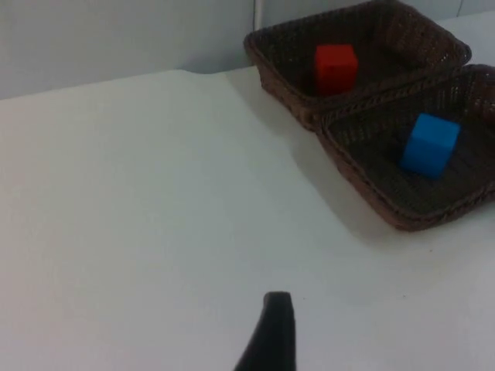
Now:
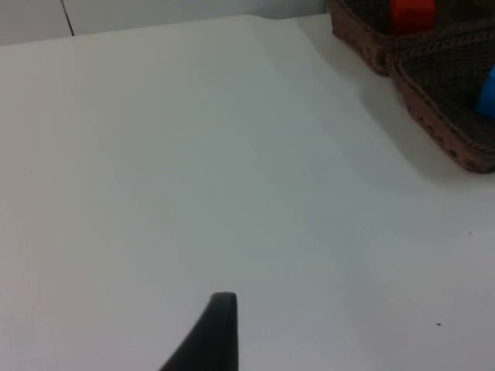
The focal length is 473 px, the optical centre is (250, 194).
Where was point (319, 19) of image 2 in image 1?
[248, 72]
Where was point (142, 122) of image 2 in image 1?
[70, 197]
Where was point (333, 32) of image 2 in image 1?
[263, 87]
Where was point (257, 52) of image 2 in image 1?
[188, 110]
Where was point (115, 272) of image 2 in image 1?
out of view
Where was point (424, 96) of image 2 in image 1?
[351, 161]
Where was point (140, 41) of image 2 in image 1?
[65, 104]
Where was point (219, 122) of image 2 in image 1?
[152, 192]
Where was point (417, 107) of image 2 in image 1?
[346, 170]
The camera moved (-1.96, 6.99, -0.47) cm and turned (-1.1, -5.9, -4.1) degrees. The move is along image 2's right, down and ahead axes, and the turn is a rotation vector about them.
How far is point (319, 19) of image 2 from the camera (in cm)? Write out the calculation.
Same point in image 1: (248, 72)
Lens distortion: small
With the camera's turn undone = (248, 72) rotated by (1.1, 5.9, 4.1) degrees = (306, 63)
Disparity in y = 63 - 19 = 44 px
Pixels from centre = 63 - 194 = -131 px
Depth = (focal length * move down - pixels from centre * move ahead) / disparity = (473 * 6.99 - (-131) * (-0.47)) / 44 = (3306.27 - 61.57) / 44 = 3244.7 / 44 = 73.7 cm
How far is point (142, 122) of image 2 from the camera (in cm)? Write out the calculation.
Same point in image 1: (70, 197)
Lens distortion: small
With the camera's turn undone = (70, 197) rotated by (1.1, 5.9, 4.1) degrees = (124, 177)
Disparity in y = 177 - 122 = 55 px
Pixels from centre = 177 - 194 = -17 px
Depth = (focal length * move down - pixels from centre * move ahead) / disparity = (473 * 6.99 - (-17) * (-0.47)) / 55 = (3306.27 - 7.99) / 55 = 3298.28 / 55 = 60.0 cm
